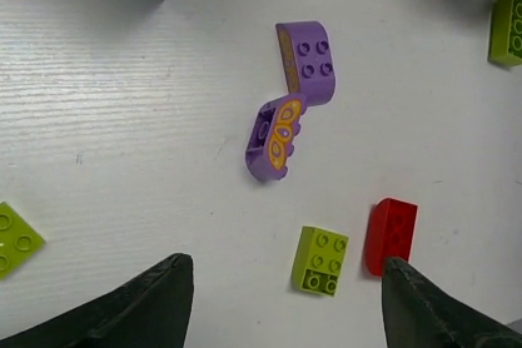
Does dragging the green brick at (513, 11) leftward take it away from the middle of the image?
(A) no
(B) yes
(A) no
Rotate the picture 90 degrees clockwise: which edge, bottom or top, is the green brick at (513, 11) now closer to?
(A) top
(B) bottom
(B) bottom
